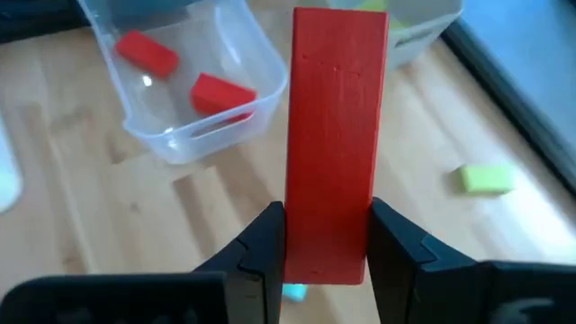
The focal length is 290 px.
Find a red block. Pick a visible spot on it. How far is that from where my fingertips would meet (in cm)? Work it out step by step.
Where the fingertips would meet: at (321, 212), depth: about 10.9 cm
Red block: at (340, 36), depth: about 8.5 cm
Forward = object depth - fingertip depth = 8.5 - 10.9 = -2.4 cm
Right of the fingertips: about 0.3 cm
Down from the fingertips: about -5.5 cm
Straight-line distance = sqrt(forward^2 + right^2 + down^2) = sqrt((-2.4)^2 + 0.3^2 + (-5.5)^2) = 6.0 cm
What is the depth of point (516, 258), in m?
0.314
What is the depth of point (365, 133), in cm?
8.9
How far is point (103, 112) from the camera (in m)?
0.301
